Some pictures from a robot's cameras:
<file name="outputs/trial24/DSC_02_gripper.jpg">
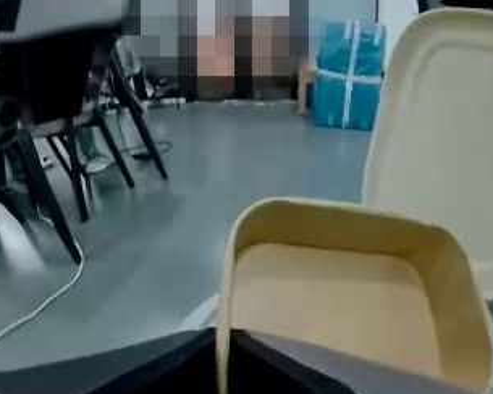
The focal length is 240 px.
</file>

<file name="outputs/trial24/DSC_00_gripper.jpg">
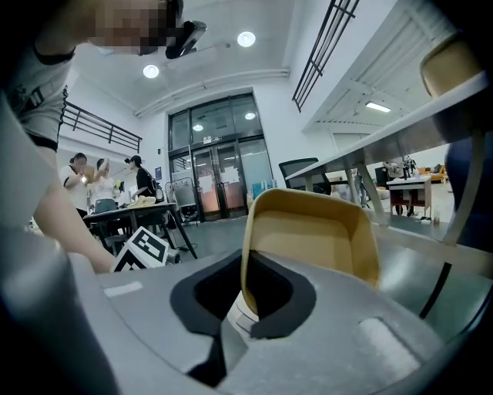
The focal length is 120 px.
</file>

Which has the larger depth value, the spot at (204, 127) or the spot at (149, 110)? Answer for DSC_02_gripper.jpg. spot at (149, 110)
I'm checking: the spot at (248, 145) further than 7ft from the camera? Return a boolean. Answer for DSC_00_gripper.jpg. True
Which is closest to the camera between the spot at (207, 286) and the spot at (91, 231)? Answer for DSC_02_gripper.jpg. spot at (207, 286)
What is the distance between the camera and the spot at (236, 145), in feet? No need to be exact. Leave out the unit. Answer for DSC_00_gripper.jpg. 12
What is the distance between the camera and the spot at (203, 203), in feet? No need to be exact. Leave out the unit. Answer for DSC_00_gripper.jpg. 12
